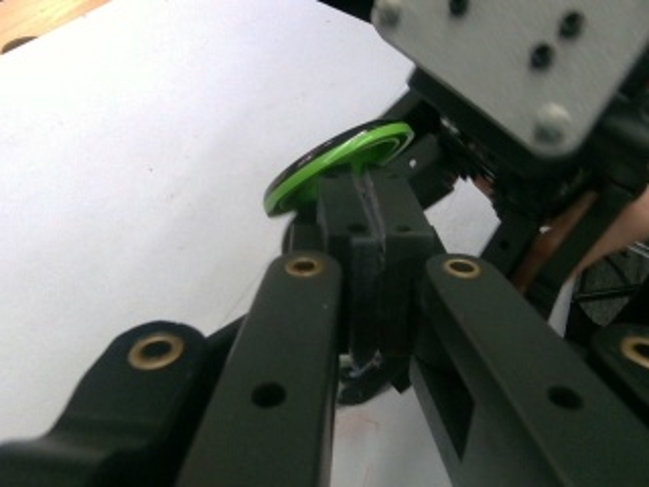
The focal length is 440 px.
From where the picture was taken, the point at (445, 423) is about 8 cm away.
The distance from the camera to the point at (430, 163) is 17 cm.
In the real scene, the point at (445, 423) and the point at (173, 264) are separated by 24 cm, point to point.
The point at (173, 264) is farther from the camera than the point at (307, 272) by 20 cm.
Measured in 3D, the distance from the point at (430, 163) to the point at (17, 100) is 34 cm.
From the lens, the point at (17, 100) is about 34 cm away.
